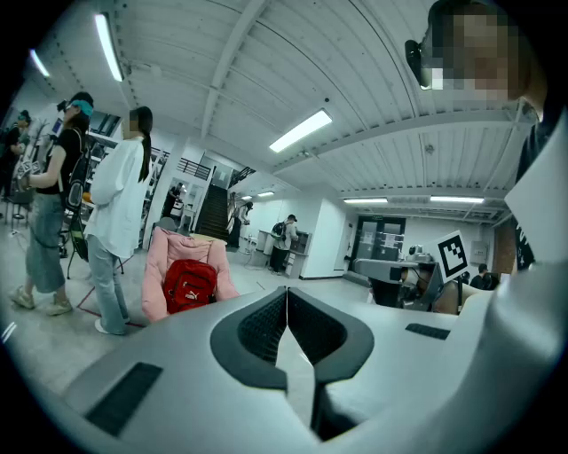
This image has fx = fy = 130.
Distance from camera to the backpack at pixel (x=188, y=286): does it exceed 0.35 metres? Yes
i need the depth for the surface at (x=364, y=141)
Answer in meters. 1.72 metres
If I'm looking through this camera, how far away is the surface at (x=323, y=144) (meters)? 2.34 metres
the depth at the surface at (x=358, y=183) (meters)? 3.36 metres
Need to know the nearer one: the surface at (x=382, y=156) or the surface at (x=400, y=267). The surface at (x=400, y=267)
